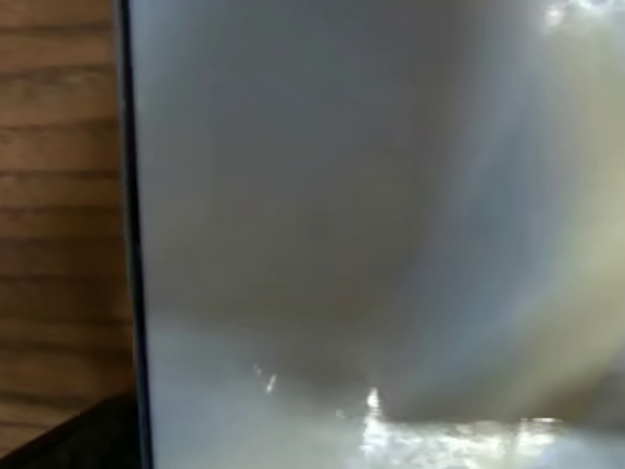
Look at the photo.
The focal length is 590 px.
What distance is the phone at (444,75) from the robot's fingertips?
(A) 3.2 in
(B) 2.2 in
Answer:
B
